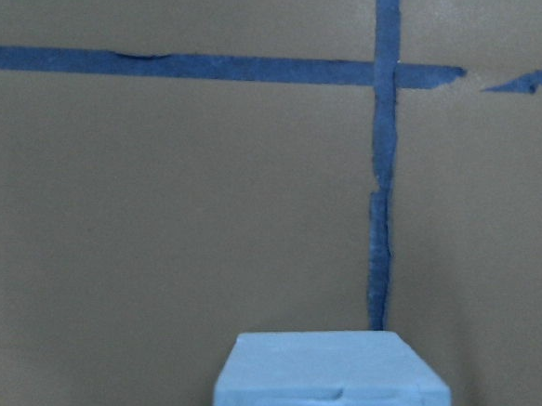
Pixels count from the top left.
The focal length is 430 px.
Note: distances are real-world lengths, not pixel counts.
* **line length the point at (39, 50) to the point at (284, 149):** 11.1 cm
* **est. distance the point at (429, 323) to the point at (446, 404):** 6.2 cm
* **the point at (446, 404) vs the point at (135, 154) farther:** The point at (135, 154)
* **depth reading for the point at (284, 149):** 17.7 cm
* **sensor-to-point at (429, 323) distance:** 17.5 cm
